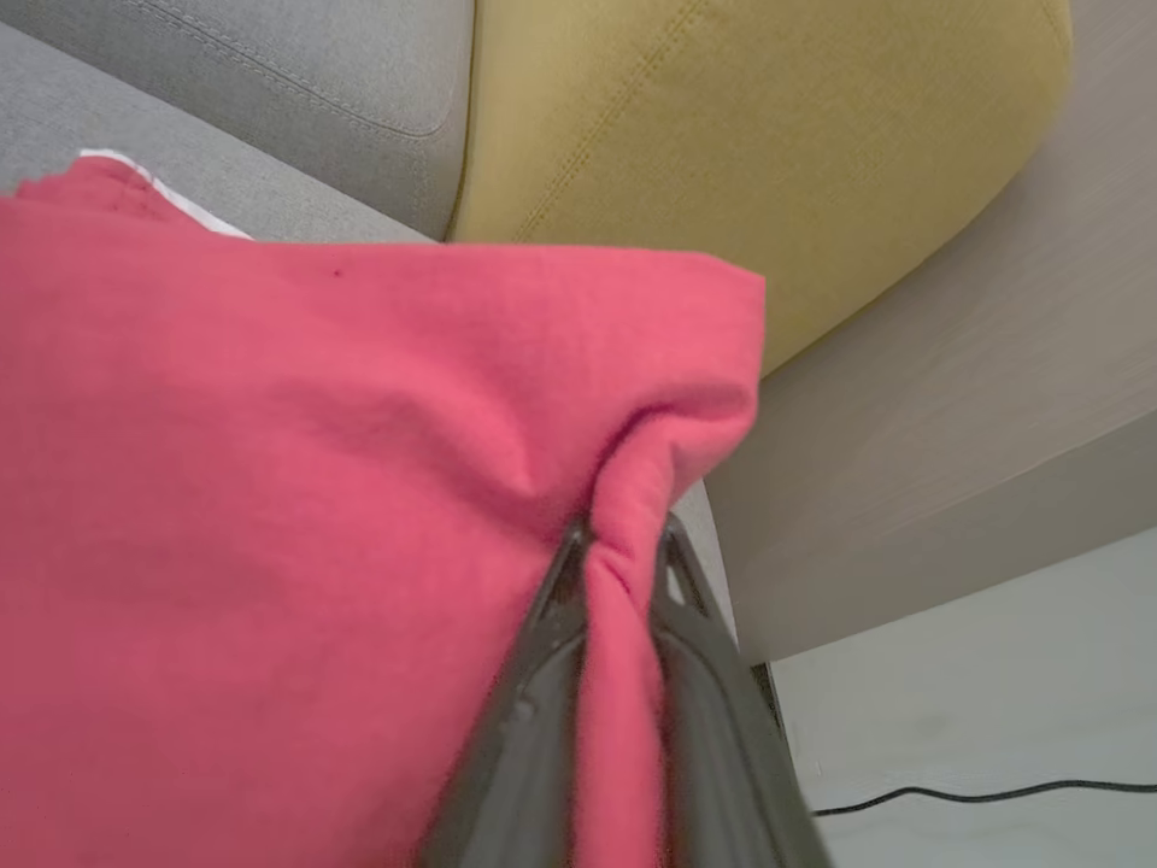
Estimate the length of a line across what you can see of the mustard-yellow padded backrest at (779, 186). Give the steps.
Real size ≈ 39.7 cm
Edge pixels: (463, 186), (1002, 186)
Apparent size = 1002 - 463 = 539 px
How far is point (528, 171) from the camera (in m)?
0.41
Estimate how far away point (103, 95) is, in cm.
24.6
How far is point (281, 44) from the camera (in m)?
0.37
